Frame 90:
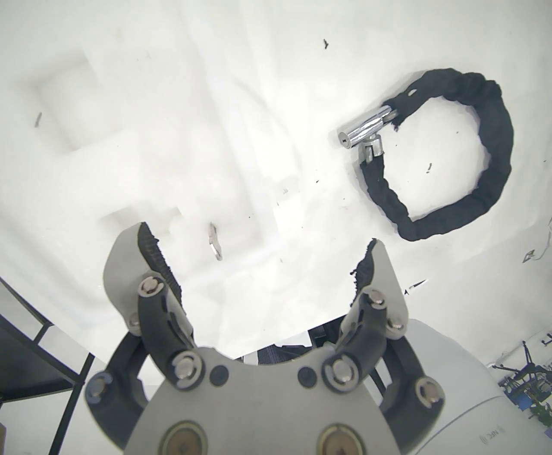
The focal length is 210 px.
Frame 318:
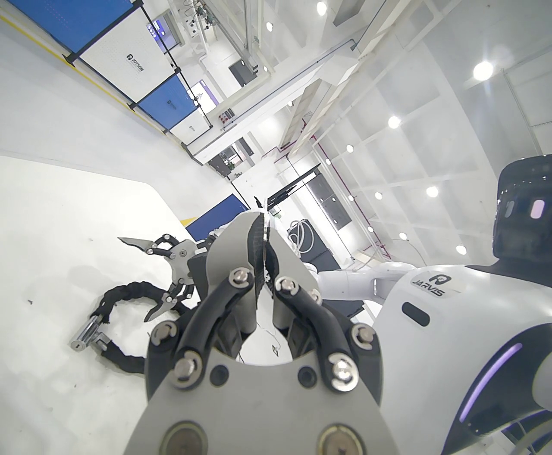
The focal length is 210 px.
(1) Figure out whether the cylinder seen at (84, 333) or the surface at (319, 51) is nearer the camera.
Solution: cylinder seen at (84, 333)
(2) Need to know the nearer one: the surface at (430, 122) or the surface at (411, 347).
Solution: surface at (411, 347)
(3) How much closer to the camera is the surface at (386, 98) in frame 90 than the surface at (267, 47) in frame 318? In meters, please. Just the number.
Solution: 5.134
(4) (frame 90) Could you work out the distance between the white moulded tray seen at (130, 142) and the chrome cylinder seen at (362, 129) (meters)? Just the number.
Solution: 0.193
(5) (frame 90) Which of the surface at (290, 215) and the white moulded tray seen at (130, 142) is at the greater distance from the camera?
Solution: surface at (290, 215)
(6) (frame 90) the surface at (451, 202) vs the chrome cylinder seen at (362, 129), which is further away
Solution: surface at (451, 202)
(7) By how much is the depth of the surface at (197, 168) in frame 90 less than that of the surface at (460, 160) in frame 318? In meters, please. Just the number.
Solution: 2.894
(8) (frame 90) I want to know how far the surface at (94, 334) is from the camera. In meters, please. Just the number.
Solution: 0.238
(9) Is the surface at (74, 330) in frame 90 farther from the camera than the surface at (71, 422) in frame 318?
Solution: yep
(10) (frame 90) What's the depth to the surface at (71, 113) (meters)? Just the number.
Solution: 0.125
